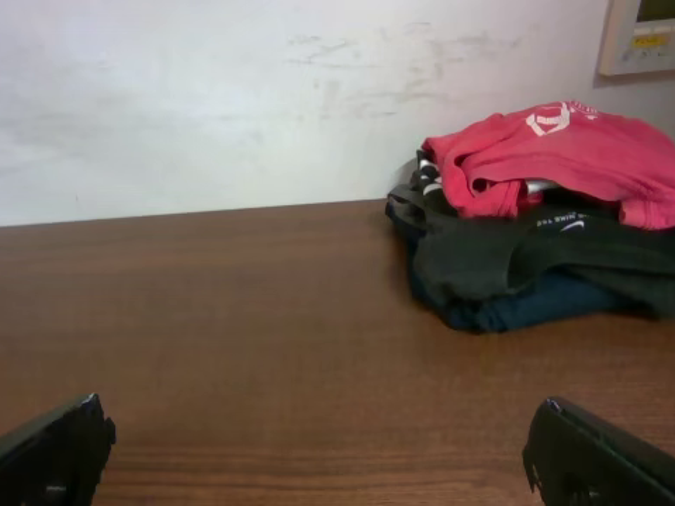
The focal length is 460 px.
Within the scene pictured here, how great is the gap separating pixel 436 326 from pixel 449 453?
121mm

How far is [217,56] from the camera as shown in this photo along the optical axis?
1.734ft

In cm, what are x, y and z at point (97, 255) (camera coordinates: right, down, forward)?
(-28.8, 0.2, 53.4)

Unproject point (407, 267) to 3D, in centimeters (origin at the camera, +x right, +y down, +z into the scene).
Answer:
(7.0, 1.5, 46.8)

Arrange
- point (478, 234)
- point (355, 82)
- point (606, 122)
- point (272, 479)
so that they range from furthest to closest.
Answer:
point (355, 82) > point (606, 122) > point (478, 234) > point (272, 479)

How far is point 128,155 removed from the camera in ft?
1.92

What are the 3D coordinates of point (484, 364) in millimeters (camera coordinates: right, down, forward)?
(109, 83, 342)

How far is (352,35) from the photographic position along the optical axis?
522 mm

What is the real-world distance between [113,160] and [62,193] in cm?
9.4

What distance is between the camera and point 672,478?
0.06 meters

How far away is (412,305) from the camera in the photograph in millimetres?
410

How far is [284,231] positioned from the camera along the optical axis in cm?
55.8

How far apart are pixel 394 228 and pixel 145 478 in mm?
369

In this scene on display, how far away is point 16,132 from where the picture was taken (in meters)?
0.57

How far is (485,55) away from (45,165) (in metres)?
0.58

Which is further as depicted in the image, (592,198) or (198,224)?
(198,224)

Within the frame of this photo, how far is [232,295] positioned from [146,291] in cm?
9.4

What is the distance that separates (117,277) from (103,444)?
43.7cm

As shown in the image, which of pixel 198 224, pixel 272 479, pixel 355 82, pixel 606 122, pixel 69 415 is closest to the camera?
pixel 69 415

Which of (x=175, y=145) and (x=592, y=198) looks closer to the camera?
(x=592, y=198)

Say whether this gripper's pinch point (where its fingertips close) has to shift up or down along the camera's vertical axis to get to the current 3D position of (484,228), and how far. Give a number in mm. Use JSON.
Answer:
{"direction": "up", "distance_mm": 55}

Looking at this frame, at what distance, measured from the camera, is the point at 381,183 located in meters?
0.62

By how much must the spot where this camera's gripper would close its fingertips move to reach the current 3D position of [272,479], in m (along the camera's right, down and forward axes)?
(-0.035, 0.101, 0.175)

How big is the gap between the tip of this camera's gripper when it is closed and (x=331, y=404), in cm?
23.4

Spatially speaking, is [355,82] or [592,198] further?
[355,82]

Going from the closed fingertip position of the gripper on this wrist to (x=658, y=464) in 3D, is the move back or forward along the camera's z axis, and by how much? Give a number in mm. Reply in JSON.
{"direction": "back", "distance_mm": 29}

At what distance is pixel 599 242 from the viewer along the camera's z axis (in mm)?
363
